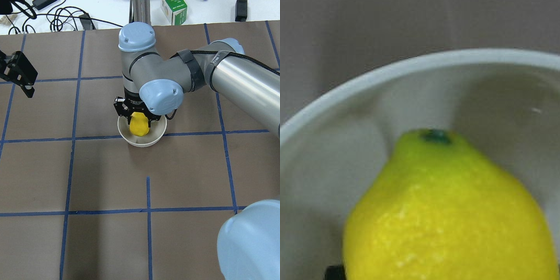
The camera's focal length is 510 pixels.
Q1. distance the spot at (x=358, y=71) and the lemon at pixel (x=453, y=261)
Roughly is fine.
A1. Roughly 9 cm.

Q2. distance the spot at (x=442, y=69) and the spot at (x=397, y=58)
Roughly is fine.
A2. Roughly 2 cm.

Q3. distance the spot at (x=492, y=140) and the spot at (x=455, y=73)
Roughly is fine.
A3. Roughly 3 cm.

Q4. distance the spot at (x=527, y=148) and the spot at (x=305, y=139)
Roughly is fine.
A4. Roughly 9 cm.

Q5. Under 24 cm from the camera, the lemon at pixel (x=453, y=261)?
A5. Yes.

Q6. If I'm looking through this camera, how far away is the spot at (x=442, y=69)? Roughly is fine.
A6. Roughly 19 cm.

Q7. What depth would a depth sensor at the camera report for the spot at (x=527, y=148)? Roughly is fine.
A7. Roughly 20 cm.

